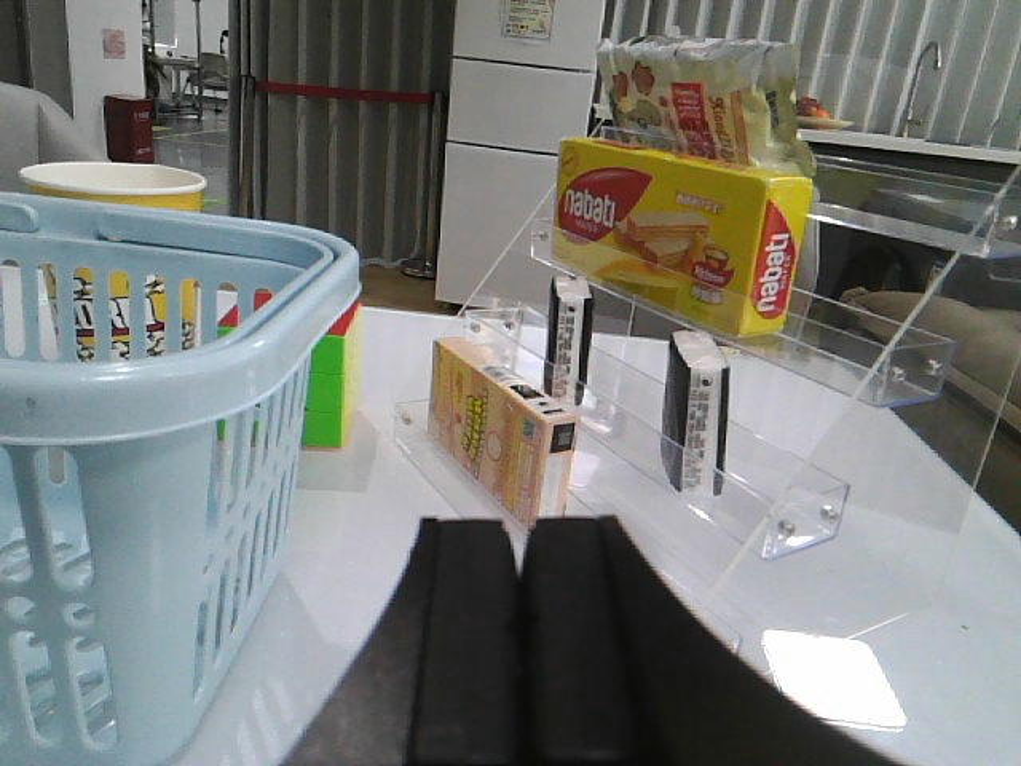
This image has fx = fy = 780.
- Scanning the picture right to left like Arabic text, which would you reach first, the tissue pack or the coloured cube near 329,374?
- The tissue pack.
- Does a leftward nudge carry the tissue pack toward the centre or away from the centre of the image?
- Toward the centre.
